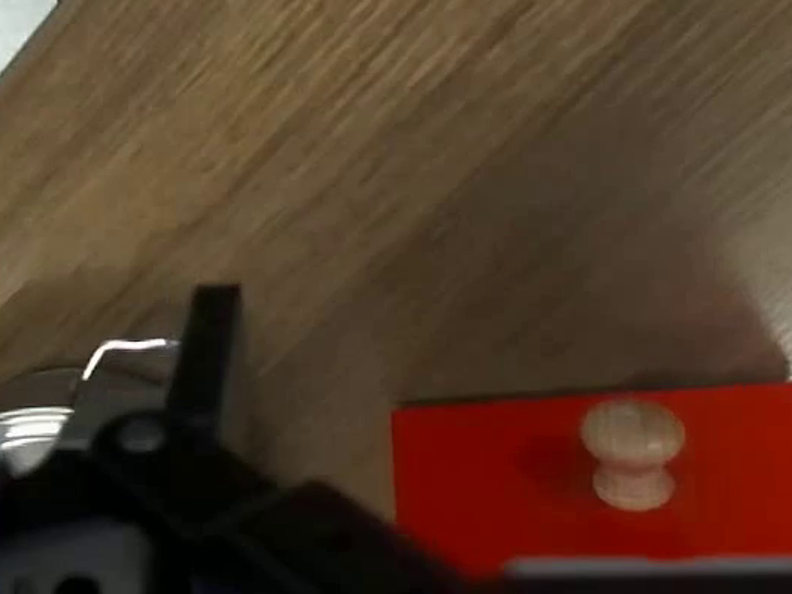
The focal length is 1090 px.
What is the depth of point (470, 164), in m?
0.289
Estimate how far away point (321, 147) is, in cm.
28.8
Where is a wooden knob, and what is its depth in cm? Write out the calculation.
Pixel: (630, 429)
Edges: (583, 444), (668, 462)
Span in pixels = sqrt((668 - 583)^2 + (462 - 444)^2) = 87 px
Actual span: about 2.2 cm
Distance = focal length * actual span / span in pixels = 1090 * 2.2 / 87 = 27.6 cm
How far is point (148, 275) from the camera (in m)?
0.304
